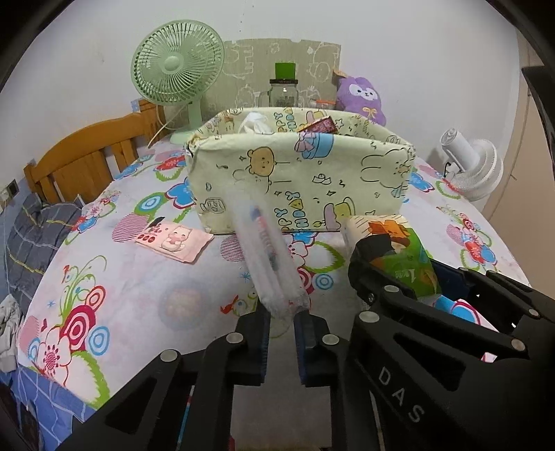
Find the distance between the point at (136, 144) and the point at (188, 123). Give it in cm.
21.9
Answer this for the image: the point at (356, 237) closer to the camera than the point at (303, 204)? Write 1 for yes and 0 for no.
1
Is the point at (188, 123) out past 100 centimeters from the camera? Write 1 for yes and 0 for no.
0
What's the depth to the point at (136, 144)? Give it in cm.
57.0
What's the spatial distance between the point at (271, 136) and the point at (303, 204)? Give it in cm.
6.6
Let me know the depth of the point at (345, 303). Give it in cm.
15.4
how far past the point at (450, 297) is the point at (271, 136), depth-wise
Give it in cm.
3.8
